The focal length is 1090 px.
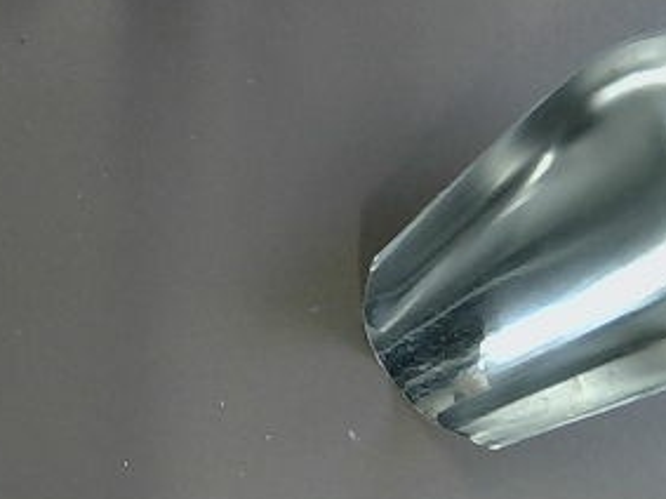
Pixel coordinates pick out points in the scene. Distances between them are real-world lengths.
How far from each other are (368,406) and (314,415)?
1.8cm

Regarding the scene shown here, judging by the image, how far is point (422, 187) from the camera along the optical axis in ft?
1.19

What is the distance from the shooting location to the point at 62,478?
34.9 cm

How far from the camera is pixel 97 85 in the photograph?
0.36 m

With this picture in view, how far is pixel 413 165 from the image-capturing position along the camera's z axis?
14.32 inches

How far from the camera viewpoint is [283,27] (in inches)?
14.30

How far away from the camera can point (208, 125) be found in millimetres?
360

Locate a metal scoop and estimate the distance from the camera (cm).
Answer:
[613,238], 34.2 cm

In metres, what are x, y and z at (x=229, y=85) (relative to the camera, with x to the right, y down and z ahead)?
(-0.034, -0.054, 0.361)

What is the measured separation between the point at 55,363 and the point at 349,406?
0.321ft

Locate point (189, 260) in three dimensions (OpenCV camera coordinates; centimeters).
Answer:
(-4.7, 0.3, 35.6)

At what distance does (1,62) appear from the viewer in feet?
1.17

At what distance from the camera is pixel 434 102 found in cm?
36.5

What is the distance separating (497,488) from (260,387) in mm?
83

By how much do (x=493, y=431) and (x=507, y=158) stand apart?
8.6 centimetres
